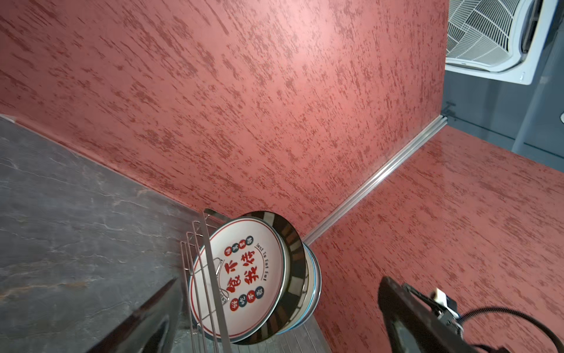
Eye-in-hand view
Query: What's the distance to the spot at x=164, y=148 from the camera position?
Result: approx. 0.49m
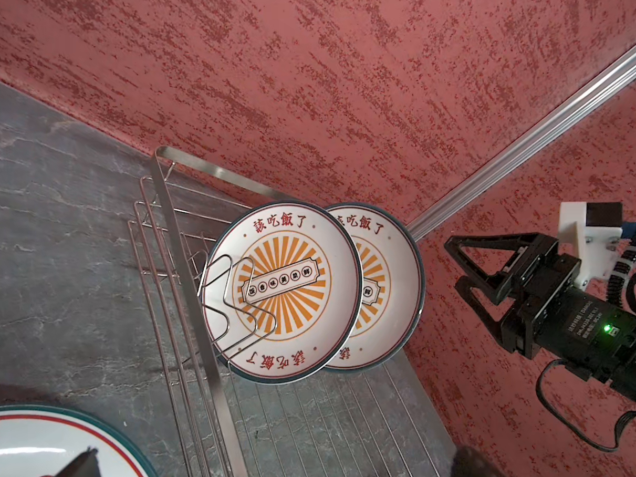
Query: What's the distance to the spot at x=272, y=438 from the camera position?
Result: approx. 0.37m
